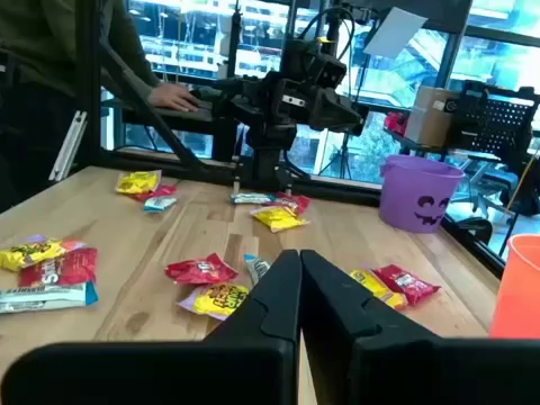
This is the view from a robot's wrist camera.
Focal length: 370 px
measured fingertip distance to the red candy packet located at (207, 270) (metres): 0.311
